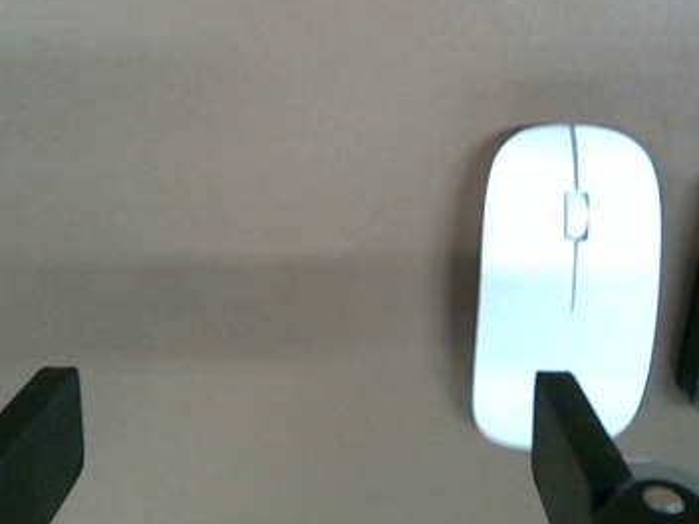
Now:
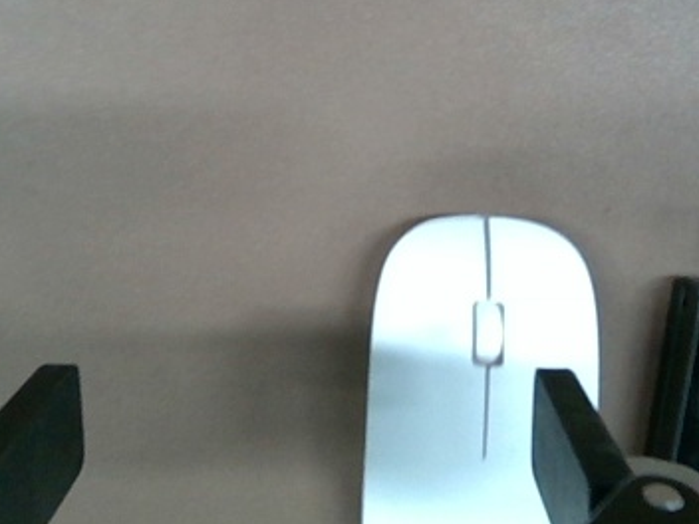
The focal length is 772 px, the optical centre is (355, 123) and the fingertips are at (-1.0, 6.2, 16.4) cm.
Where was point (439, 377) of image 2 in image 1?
[538, 253]
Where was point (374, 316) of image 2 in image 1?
[485, 208]
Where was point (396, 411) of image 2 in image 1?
[503, 283]
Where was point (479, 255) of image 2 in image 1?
[568, 155]
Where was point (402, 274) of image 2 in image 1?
[506, 173]
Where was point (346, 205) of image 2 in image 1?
[456, 119]
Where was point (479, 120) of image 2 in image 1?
[563, 48]
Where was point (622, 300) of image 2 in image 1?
[675, 192]
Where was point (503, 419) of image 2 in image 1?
[589, 283]
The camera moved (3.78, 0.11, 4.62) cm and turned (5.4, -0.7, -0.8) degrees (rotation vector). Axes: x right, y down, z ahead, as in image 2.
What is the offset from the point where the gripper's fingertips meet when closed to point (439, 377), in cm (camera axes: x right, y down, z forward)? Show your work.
Same point in image 1: (538, 253)
Lens distortion: small
Corrected for the turn = (538, 253) rotated by (-5.4, 0.7, 0.8) degrees = (550, 332)
Disparity in x = 550 - 439 = 111 px
Pixels from centre = 550 - 355 = 195 px
Depth = (focal length * move right - pixels from centre * move ahead) / disparity = (772 * 3.78 - 195 * 4.62) / 111 = (2918.16 - 900.9) / 111 = 2017.26 / 111 = 18.2 cm
Right of the camera = (x - centre x) * depth / focal length = (439 - 355) * 18.2 / 772 = 2.0 cm
Down from the camera = (y - centre y) * depth / focal length = (377 - 123) * 18.2 / 772 = 6.0 cm
Offset = (right, down, depth) - fingertips = (2.0, 6.0, 18.2) - (-1.0, 6.2, 16.4) = (3.0, -0.2, 1.8) cm
Between the fingers? no
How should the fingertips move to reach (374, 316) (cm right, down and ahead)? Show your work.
Same point in image 1: (485, 208)
Lens distortion: small
Corrected for the turn = (485, 208) rotated by (-5.4, 0.7, 0.8) degrees = (495, 285)
Disparity in x = 495 - 374 = 121 px
Pixels from centre = 495 - 355 = 140 px
Depth = (focal length * move right - pixels from centre * move ahead) / disparity = (772 * 3.78 - 140 * 4.62) / 121 = (2918.16 - 646.8) / 121 = 2271.36 / 121 = 18.8 cm
Right of the camera = (x - centre x) * depth / focal length = (374 - 355) * 18.8 / 772 = 0.5 cm
Down from the camera = (y - centre y) * depth / focal length = (316 - 123) * 18.8 / 772 = 4.7 cm
Offset = (right, down, depth) - fingertips = (0.5, 4.7, 18.8) - (-1.0, 6.2, 16.4) = (1.5, -1.5, 2.4) cm
Between the fingers? no
